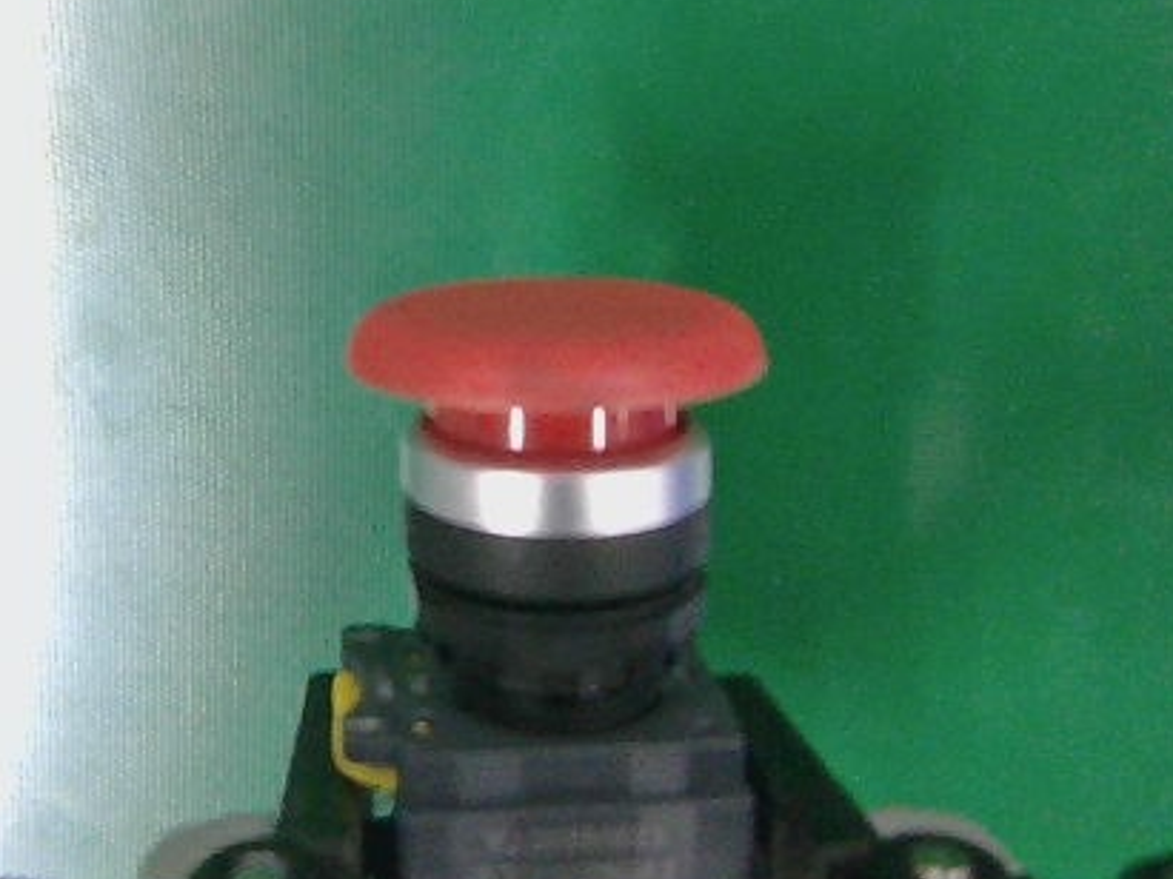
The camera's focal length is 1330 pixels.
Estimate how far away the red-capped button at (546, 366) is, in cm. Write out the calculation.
True size ~ 4.4 cm
Opposite edges: (352, 366), (766, 366)
Apparent size = 766 - 352 = 414 px
Distance = focal length * true size / apparent size = 1330 * 4.4 / 414 = 14.1 cm
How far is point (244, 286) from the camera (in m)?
0.195
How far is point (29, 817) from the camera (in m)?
0.209
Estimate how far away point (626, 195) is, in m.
0.188
